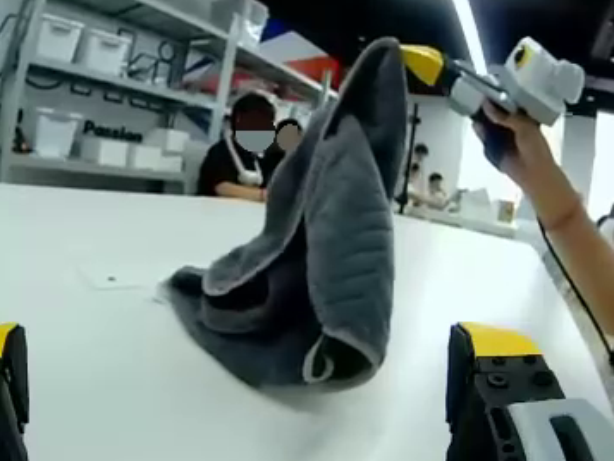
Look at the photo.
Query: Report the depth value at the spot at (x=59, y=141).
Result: about 176.2 cm
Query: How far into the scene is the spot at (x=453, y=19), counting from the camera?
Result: about 356.0 cm
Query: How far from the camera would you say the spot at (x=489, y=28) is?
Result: about 362.3 cm
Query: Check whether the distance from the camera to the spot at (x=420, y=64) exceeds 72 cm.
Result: no
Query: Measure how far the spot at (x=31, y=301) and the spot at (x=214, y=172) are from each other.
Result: about 137.3 cm
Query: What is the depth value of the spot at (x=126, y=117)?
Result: about 256.0 cm
